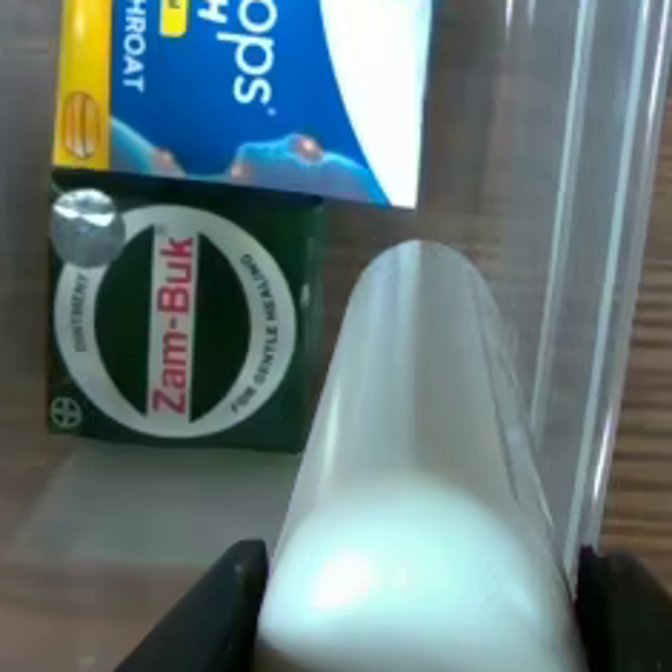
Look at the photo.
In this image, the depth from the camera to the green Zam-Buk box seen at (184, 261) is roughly 0.205 meters.
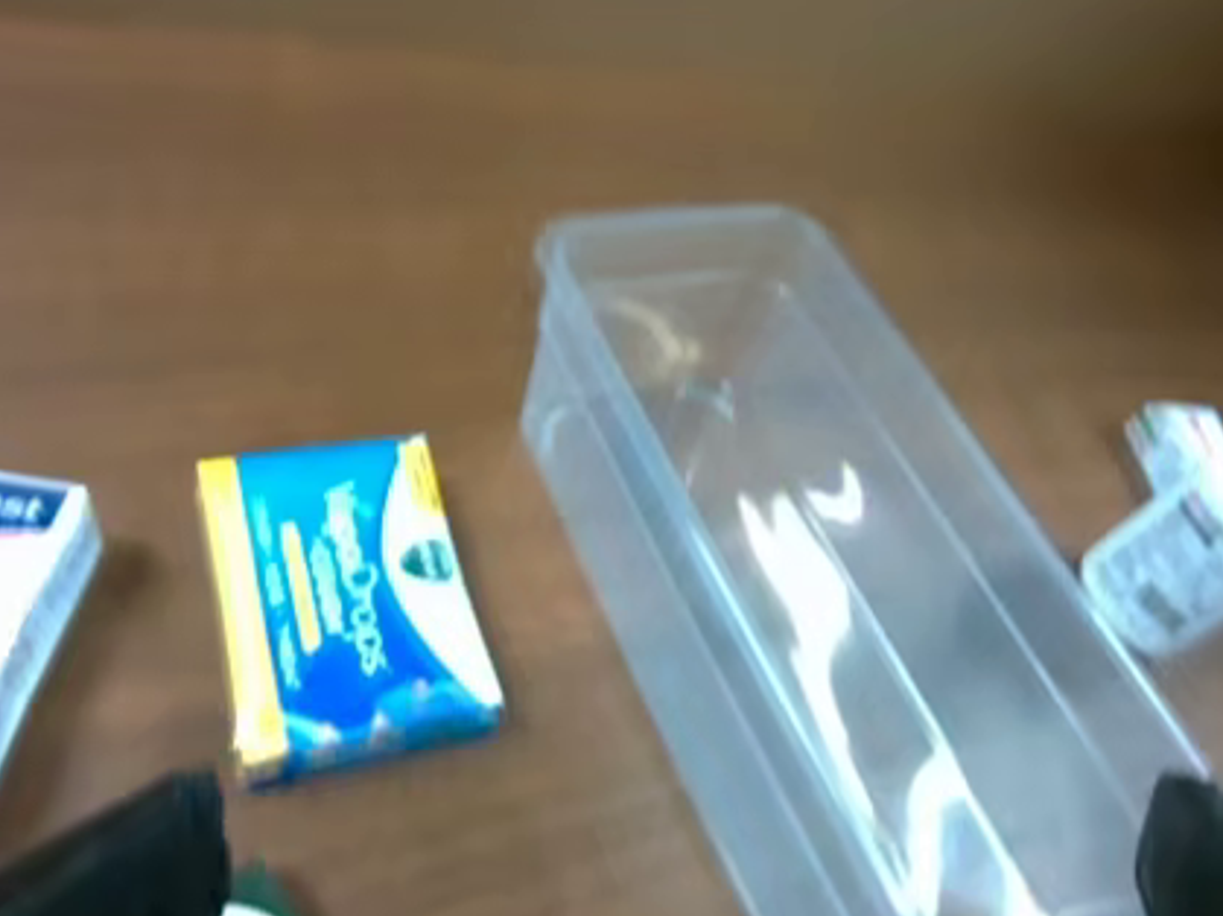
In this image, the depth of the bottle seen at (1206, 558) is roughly 0.413 meters.
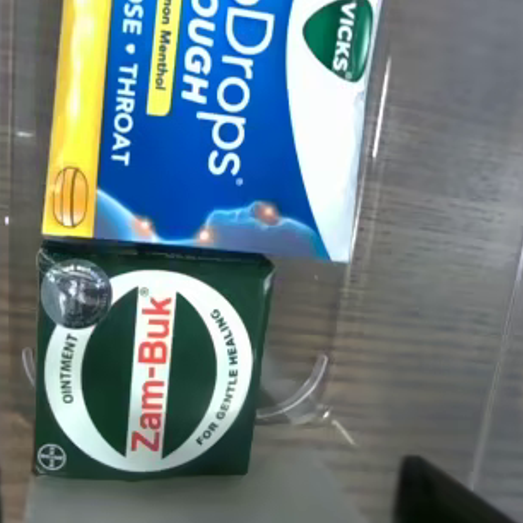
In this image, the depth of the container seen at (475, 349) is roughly 0.203 meters.
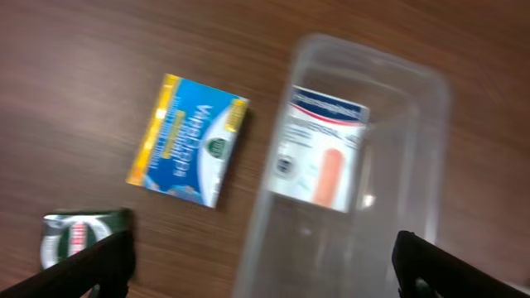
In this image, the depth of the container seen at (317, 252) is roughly 0.285 meters.
